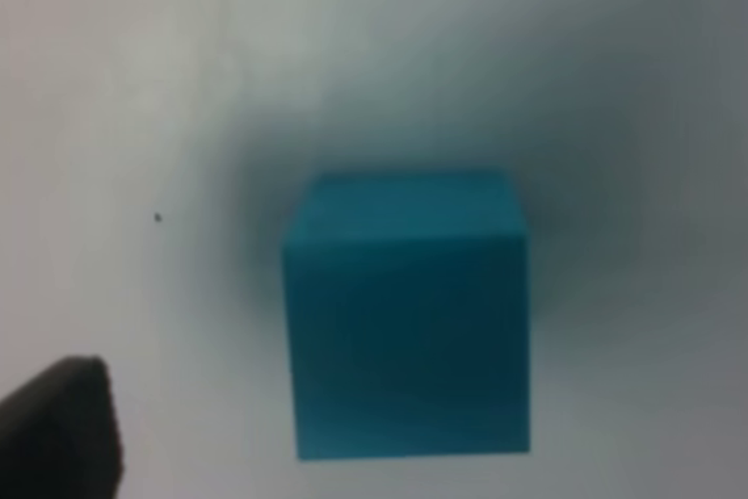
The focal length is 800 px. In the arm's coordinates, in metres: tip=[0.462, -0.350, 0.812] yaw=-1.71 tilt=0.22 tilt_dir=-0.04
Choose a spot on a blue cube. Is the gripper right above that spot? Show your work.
Blue cube: pixel (408, 314)
Going straight down, the gripper lands at: (423, 364)
Error right in the image ≈ -0.002 m
Error up in the image ≈ 0.009 m
Image right, in the arm's axes = (cos(yaw), sin(yaw)) = (cos(-1.71), sin(-1.71)) = (-0.139, -0.990)
Image up, in the arm's axes = (-sin(yaw), cos(yaw)) = (0.990, -0.139)
Move = error right × image right + error up × image up = -0.002 × (-0.139, -0.990) + 0.009 × (0.990, -0.139) = (0.009, 0.001) m
Target = tip + move = (0.462, -0.350) + (0.009, 0.001) = (0.471, -0.349) m
Distance to move = √(0.009² + 0.001²) = 0.009 m
Lined up (within 0.02 m)? 0.009 < 0.02, so yes
